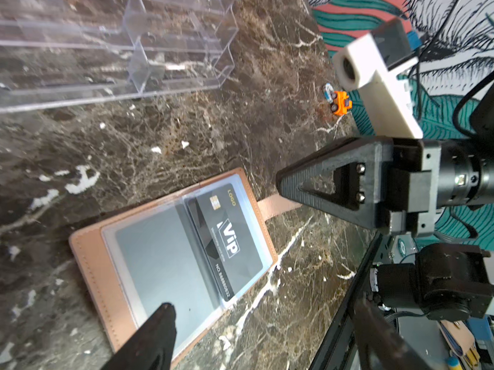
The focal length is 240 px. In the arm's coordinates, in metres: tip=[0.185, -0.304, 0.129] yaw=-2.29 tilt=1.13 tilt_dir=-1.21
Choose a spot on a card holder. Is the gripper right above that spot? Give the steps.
Card holder: pixel (88, 262)
Going straight down, the gripper lands at: (145, 310)
Gap right in the picture ≈ -0.044 m
Gap up in the picture ≈ 0.023 m
Picture right, in the arm's axes = (cos(yaw), sin(yaw)) = (cos(-2.29), sin(-2.29)) = (-0.659, -0.752)
Picture up, in the arm's axes = (-sin(yaw), cos(yaw)) = (0.752, -0.659)
Move = gap right · picture right + gap up · picture up = -0.044 · (-0.659, -0.752) + 0.023 · (0.752, -0.659) = (0.046, 0.018) m
Goal = tip + move = (0.185, -0.304) + (0.046, 0.018) = (0.231, -0.286) m
Length of the move = √(0.046² + 0.018²) = 0.049 m
Lined up (within 0.02 m)? 0.049 ≥ 0.02, so no
